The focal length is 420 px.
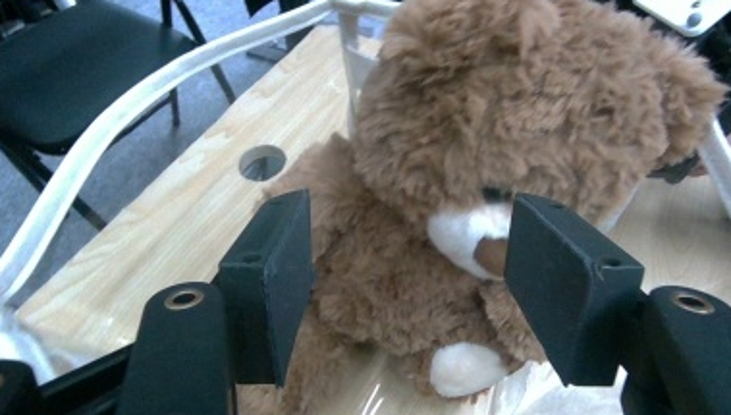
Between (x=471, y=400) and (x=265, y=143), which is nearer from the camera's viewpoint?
(x=471, y=400)

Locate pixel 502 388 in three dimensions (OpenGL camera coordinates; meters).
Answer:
(0.100, -0.132, -0.300)

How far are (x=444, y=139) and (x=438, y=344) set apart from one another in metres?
0.147

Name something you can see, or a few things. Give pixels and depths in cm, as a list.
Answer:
- bear (504, 124): 14.7 cm
- white strap handle (139, 95): 19.9 cm

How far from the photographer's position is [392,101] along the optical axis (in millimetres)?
168

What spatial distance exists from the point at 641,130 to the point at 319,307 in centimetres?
19.0

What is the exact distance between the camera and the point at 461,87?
0.495ft

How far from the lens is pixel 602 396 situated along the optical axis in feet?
0.964

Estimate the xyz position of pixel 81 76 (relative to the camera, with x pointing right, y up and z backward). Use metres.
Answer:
(-0.541, 0.251, -0.805)

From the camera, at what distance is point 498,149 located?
150 mm

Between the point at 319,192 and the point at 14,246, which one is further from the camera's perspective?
the point at 319,192

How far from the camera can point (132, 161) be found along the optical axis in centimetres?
127.0

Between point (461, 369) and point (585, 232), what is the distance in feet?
0.636

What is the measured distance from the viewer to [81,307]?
0.350 meters

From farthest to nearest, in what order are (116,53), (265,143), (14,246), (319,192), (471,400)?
(116,53)
(265,143)
(471,400)
(319,192)
(14,246)

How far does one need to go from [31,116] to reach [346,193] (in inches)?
31.51

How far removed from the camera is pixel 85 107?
0.760 meters

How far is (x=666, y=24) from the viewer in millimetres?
245
